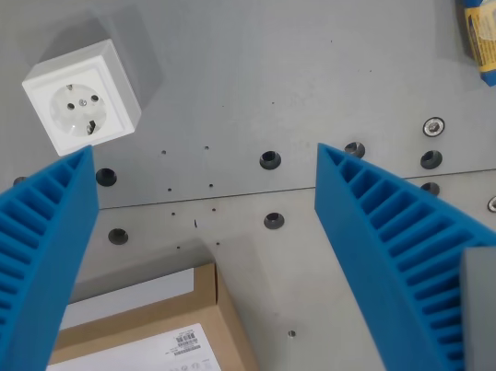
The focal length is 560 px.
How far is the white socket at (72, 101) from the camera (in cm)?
40.8
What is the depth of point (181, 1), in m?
0.410
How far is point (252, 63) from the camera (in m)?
0.431
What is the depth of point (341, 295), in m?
0.529
